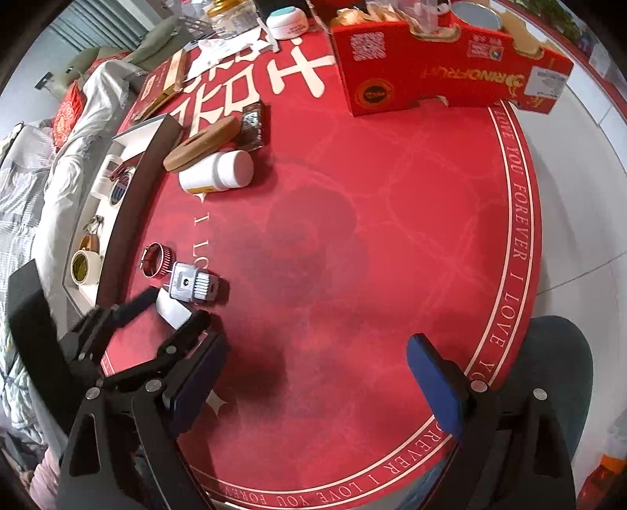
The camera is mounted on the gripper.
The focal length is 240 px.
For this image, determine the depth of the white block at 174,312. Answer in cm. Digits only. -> 17.8
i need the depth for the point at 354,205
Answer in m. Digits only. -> 0.166
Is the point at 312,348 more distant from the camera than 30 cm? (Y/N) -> N
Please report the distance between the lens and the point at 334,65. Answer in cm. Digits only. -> 20.5
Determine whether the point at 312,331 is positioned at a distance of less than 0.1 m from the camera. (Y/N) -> N
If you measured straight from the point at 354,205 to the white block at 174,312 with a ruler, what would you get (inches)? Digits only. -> 6.7
